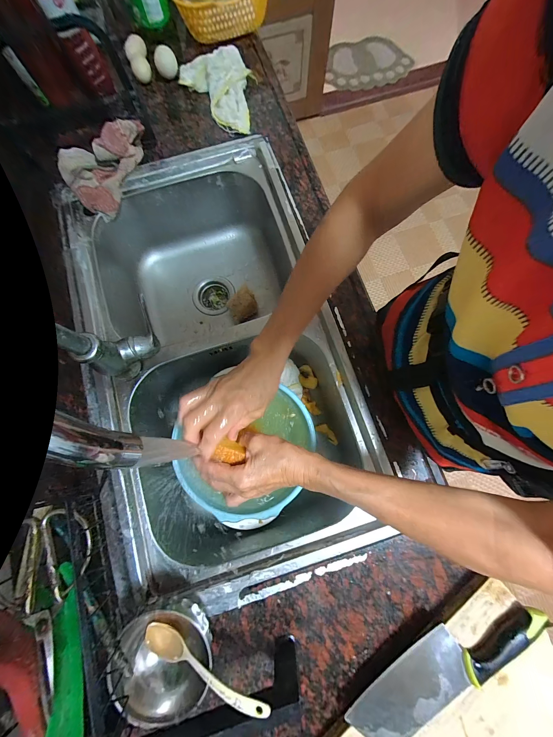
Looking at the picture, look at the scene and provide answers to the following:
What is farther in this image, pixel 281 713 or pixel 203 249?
pixel 203 249

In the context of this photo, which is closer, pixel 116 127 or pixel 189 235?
pixel 116 127

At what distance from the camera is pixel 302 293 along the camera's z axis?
32.9 centimetres

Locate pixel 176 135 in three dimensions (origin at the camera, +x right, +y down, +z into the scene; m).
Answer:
(-0.205, -0.481, 0.554)

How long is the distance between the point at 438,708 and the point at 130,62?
3.878 feet

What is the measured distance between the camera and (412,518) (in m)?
0.250

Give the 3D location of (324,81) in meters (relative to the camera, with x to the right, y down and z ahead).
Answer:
(0.250, -1.499, 1.402)

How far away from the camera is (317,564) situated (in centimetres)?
39.9

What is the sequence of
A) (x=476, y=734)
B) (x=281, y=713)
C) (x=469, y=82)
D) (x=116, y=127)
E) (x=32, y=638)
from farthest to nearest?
(x=116, y=127) → (x=476, y=734) → (x=281, y=713) → (x=32, y=638) → (x=469, y=82)

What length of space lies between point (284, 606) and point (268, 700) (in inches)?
3.78

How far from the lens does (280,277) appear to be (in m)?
0.701

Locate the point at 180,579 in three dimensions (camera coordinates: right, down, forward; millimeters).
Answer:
(-145, 317, 404)

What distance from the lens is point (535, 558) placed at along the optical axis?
0.203 meters

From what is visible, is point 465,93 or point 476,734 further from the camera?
point 476,734

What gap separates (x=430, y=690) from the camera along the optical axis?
0.341 meters

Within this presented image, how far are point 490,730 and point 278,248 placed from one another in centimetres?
86.0

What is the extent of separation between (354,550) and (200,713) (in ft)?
0.849

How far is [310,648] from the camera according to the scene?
1.237 feet

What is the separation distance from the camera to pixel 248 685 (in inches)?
14.51

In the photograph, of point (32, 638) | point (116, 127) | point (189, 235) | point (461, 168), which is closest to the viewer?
point (461, 168)

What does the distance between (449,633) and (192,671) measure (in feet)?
1.109

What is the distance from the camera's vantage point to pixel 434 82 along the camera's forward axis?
4.978 feet

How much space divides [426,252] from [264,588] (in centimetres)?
146.9
